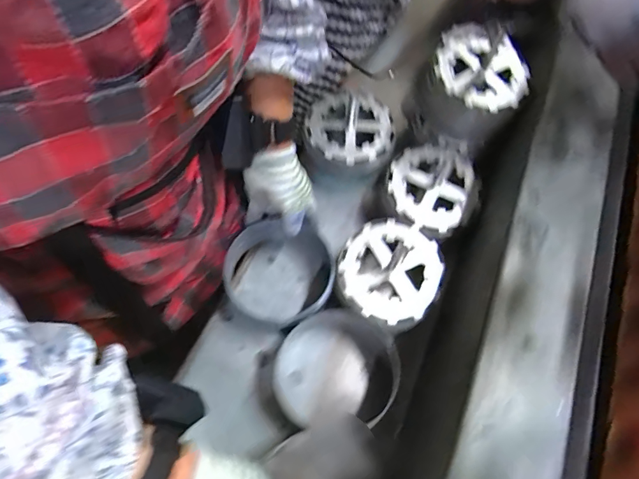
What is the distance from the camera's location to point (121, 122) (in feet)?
0.632

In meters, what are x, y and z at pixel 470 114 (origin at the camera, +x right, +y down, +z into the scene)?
(0.209, -0.172, 0.573)

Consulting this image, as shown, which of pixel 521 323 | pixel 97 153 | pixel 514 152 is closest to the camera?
pixel 97 153

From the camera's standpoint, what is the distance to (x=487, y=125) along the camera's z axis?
1.899 ft

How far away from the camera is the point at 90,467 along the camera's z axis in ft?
0.833

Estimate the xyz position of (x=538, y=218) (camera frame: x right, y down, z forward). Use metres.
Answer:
(0.223, -0.022, 0.422)

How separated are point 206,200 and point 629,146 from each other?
1.521 feet

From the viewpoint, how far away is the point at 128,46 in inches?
6.86

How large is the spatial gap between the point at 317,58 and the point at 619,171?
0.353 meters

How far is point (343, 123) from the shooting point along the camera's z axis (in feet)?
1.980

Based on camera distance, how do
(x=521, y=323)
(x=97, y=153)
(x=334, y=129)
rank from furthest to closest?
(x=334, y=129) > (x=521, y=323) > (x=97, y=153)

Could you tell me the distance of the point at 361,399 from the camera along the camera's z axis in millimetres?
516

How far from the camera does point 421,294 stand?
1.614 ft

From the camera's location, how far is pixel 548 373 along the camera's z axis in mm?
359

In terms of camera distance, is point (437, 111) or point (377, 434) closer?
point (377, 434)

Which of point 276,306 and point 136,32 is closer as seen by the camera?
point 136,32

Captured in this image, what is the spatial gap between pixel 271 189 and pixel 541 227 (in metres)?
0.284

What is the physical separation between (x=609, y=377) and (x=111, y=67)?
0.415m

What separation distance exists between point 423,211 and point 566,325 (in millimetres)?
222

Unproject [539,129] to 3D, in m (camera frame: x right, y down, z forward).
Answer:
(0.246, -0.123, 0.463)

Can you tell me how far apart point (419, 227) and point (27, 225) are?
427mm

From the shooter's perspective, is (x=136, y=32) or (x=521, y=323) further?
(x=521, y=323)

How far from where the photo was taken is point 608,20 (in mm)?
442
